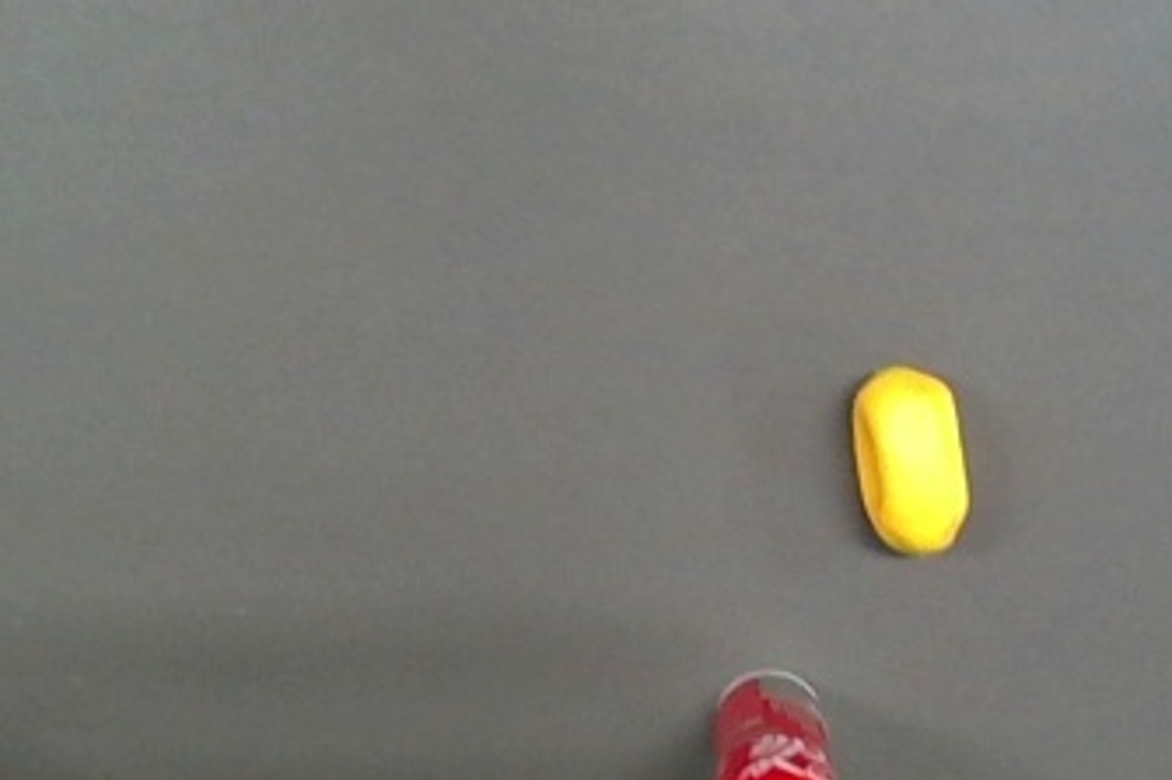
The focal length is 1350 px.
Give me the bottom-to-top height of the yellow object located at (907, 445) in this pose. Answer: 46 mm.
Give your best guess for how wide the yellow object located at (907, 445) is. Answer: 43 mm.
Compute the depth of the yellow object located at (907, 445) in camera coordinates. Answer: 570 mm.
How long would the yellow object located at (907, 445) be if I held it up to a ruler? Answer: 82 mm.
